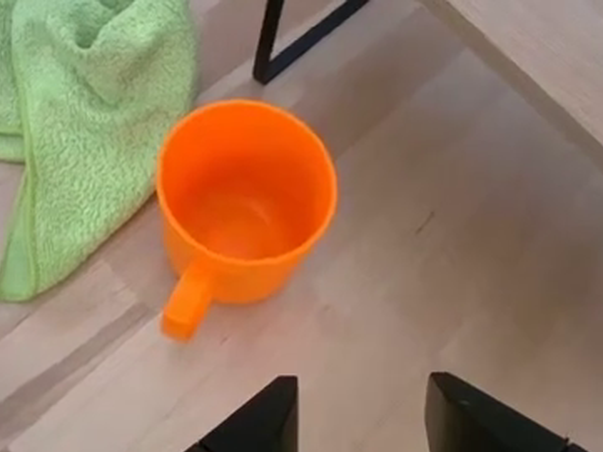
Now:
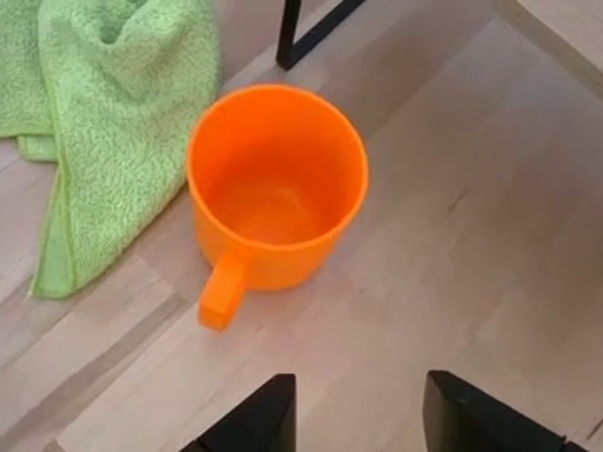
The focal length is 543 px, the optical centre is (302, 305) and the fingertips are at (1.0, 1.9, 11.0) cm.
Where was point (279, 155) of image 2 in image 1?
[249, 170]
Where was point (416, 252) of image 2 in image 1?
[382, 271]
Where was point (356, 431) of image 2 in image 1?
[319, 445]
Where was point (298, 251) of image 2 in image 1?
[264, 266]
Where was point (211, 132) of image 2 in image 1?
[182, 144]
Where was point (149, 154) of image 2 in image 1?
[120, 160]
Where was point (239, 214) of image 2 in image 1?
[207, 227]
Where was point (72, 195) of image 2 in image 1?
[39, 198]
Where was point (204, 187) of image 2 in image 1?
[173, 198]
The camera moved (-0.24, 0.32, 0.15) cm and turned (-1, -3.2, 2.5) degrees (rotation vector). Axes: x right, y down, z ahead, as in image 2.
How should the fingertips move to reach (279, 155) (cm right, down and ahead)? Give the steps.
Match in image 1: (249, 170)
Lens distortion: small
Without the rotation = (249, 170) rotated by (1, 3.2, -2.5) degrees = (273, 162)
Disparity in y = 162 - 155 = 7 px, too small to triangulate
Depth ≈ 30.7 cm
Right of the camera = (x - centre x) × depth / focal length = (279 - 302) × 30.7 / 543 = -1.3 cm
Down from the camera = (y - centre y) × depth / focal length = (155 - 305) × 30.7 / 543 = -8.5 cm
Offset = (right, down, depth) - fingertips = (-1.3, -8.5, 30.7) - (1.0, 1.9, 11.0) = (-2.3, -10.4, 19.7) cm
Would closing now pinch that exact spot? no
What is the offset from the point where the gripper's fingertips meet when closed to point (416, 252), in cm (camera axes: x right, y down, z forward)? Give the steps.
Match in image 1: (382, 271)
Lens distortion: small
Without the rotation = (382, 271) rotated by (1, 3.2, -2.5) degrees = (412, 257)
Disparity in y = 257 - 252 = 5 px, too small to triangulate
Depth ≈ 35.4 cm
Right of the camera = (x - centre x) × depth / focal length = (416 - 302) × 35.4 / 543 = 7.4 cm
Down from the camera = (y - centre y) × depth / focal length = (252 - 305) × 35.4 / 543 = -3.5 cm
Offset = (right, down, depth) - fingertips = (7.4, -3.5, 35.4) - (1.0, 1.9, 11.0) = (6.4, -5.4, 24.4) cm
Would closing now pinch that exact spot? no
